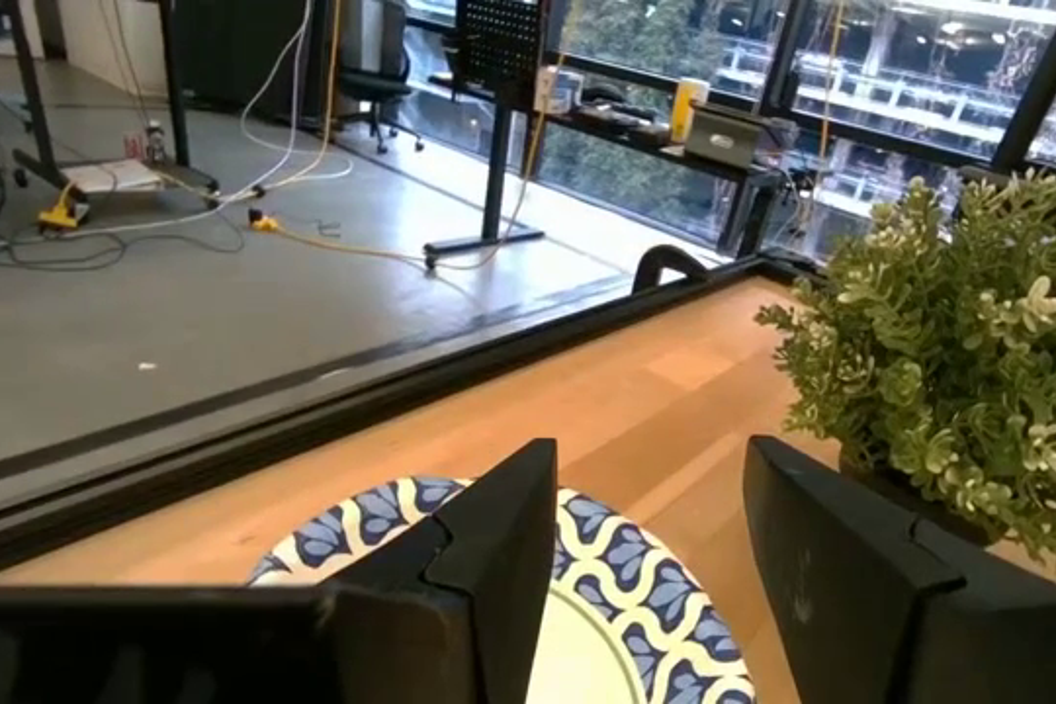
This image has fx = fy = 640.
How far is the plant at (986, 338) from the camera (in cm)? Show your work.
Real span ≈ 13.6 cm
Opposite edges: (986, 184), (986, 528)
Apparent span = 528 - 184 = 344 px
Depth = focal length * real span / apparent span = 640 * 13.6 / 344 = 25.3 cm
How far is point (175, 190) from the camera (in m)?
2.774
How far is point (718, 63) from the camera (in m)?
3.095
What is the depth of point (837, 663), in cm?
7.3
